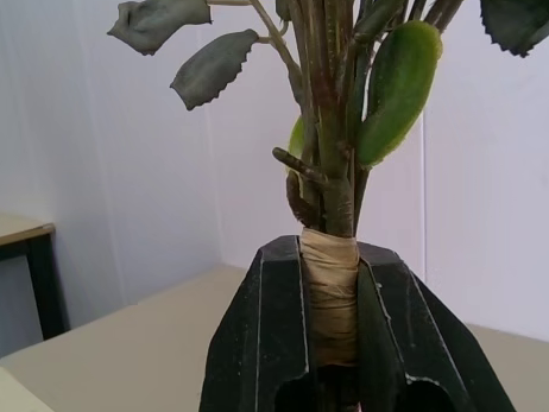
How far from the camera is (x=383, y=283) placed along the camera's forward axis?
0.076 meters

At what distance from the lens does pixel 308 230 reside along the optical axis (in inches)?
3.38

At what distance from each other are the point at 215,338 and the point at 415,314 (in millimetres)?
30

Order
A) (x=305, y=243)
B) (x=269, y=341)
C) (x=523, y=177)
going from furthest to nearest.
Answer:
(x=523, y=177) → (x=305, y=243) → (x=269, y=341)

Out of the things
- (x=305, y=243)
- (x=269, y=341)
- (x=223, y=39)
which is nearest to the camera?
(x=269, y=341)

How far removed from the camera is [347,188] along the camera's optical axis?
0.083 metres

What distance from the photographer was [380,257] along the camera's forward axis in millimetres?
84

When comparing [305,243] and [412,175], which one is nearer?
[305,243]

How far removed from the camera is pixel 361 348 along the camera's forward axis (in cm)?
7.8

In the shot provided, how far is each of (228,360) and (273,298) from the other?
0.50 inches

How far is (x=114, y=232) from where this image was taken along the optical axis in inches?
40.01

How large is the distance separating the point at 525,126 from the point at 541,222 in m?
0.103

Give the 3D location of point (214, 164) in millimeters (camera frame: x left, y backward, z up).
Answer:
(99, -780, 69)

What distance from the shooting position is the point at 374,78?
8.4 centimetres

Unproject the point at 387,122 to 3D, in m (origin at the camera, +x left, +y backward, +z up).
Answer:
(-0.019, -0.079, 0.014)

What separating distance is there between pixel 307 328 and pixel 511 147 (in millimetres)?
498

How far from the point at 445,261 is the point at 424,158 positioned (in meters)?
0.128

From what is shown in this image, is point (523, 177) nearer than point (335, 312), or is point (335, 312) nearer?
point (335, 312)

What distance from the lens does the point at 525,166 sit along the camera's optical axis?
1.592ft

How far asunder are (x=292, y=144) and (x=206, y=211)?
742mm

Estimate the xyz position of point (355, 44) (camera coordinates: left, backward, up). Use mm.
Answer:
(-14, -81, 28)

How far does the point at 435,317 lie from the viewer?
0.228 ft
